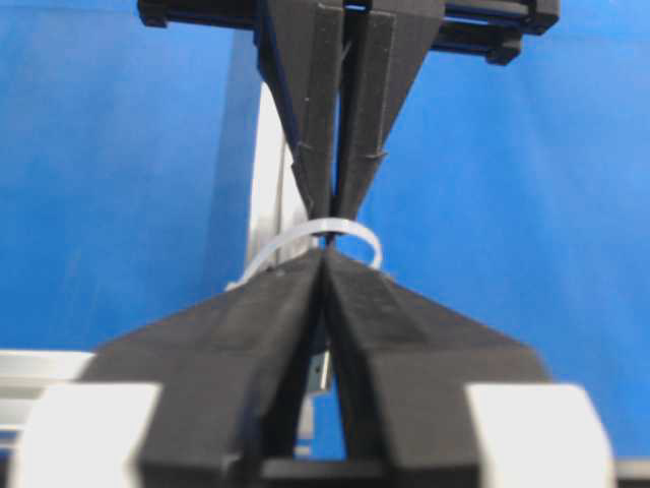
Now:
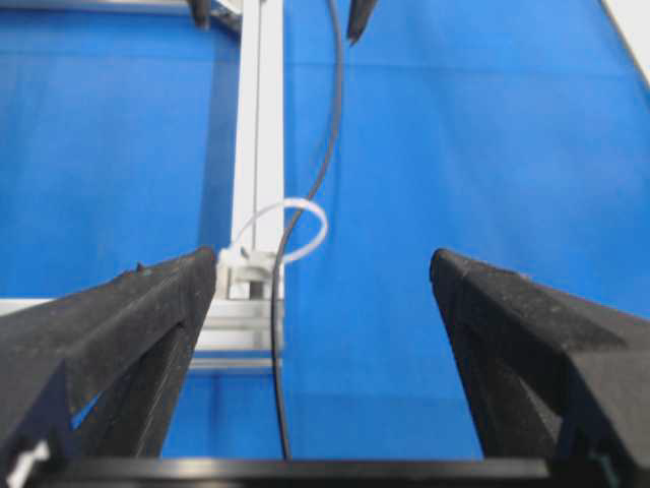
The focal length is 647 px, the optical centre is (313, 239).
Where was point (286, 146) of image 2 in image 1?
hidden
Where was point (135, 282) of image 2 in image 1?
on the gripper
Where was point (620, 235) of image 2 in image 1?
out of view
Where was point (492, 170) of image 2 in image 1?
[597, 170]
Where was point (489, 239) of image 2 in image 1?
[598, 266]
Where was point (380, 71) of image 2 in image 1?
hidden
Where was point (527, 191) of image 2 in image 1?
[647, 200]
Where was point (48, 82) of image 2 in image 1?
[23, 49]
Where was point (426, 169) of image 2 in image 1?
[509, 167]
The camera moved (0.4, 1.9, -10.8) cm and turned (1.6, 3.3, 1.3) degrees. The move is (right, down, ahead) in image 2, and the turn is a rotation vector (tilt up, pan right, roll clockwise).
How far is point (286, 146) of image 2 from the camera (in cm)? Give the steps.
In image 1: hidden, so can't triangulate
Depth ~ 45.4 cm
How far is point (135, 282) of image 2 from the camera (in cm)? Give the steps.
In image 1: it moves with the camera, so can't triangulate
Depth ~ 11.5 cm
